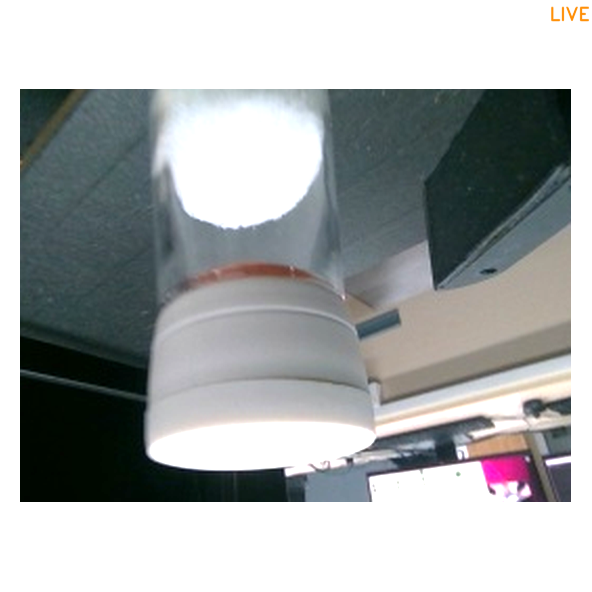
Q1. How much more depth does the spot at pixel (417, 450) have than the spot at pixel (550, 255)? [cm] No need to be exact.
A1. 37

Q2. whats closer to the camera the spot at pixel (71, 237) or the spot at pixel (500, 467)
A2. spot at pixel (71, 237)

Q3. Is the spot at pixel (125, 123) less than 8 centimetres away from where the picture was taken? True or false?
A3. False

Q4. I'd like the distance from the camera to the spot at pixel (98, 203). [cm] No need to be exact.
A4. 22

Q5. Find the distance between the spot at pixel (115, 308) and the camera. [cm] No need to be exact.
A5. 31

